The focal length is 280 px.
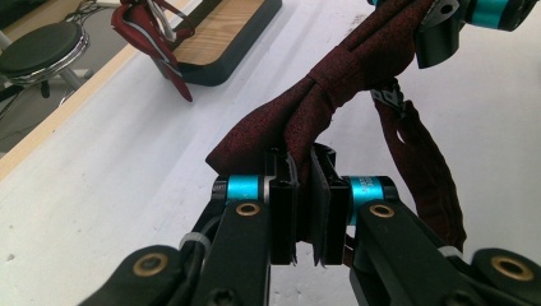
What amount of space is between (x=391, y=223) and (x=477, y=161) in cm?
19.9

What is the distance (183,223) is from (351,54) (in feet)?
0.612

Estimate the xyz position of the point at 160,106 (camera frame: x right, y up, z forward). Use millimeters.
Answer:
(-125, 53, 313)

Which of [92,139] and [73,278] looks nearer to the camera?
[73,278]

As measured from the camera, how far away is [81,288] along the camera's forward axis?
205mm

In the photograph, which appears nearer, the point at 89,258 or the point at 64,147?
the point at 89,258

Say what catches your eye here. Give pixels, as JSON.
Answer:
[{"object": "bow tie", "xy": [332, 83]}]

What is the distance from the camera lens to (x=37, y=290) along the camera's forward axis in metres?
0.211

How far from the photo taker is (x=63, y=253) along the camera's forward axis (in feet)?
0.739

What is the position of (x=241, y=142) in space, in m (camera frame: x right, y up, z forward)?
(-0.010, 0.004, 0.095)

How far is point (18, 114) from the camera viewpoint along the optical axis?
150.4 centimetres

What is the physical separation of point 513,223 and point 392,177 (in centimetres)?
7.8

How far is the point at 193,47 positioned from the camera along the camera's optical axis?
356mm

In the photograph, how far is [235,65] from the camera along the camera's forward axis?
326 mm

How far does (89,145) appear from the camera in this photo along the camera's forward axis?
11.67 inches

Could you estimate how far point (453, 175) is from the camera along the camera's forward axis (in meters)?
0.206

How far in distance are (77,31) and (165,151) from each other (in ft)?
3.470

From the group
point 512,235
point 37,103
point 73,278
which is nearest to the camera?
point 512,235
